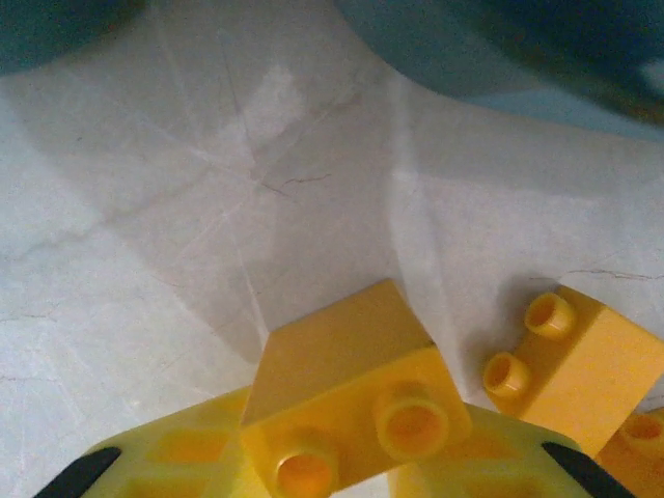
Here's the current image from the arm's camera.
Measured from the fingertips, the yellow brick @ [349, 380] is 4 cm away.
